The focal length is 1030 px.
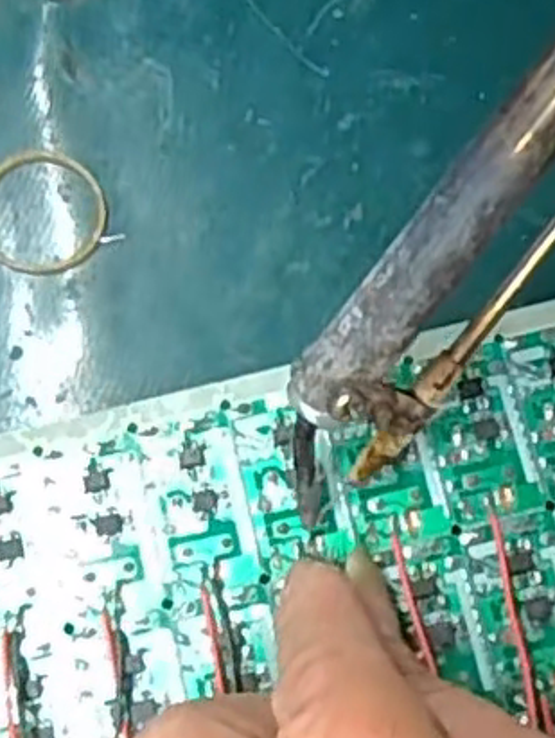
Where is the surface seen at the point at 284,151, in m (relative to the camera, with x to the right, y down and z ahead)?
(0.002, -0.050, 0.233)

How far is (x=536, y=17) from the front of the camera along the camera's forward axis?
0.24m

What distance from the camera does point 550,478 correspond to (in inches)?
8.04

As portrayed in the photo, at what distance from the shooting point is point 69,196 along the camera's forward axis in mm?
231

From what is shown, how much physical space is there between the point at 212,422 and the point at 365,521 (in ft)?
0.12

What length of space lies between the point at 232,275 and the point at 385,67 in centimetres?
6.2

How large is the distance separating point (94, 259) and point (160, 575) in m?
0.07

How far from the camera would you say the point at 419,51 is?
0.777ft

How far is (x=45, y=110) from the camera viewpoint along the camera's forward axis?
23.7cm

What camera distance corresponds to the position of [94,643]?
20.2 cm

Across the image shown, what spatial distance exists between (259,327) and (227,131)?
0.05m

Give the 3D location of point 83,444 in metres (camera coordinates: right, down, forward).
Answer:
(-0.039, 0.015, 0.210)

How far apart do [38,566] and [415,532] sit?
7.4 cm

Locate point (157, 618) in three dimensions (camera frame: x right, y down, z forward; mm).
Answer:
(-23, 48, 202)

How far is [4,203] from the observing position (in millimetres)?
232

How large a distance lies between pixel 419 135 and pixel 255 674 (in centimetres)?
12.2

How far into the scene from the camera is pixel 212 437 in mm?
209

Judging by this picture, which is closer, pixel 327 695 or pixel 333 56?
pixel 327 695

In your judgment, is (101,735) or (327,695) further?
(101,735)

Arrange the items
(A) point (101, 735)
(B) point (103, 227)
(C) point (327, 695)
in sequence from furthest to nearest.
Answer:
(B) point (103, 227), (A) point (101, 735), (C) point (327, 695)

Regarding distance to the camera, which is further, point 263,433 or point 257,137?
point 257,137

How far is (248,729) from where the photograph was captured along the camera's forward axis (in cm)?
15.4

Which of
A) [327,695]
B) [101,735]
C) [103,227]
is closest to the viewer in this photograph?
[327,695]
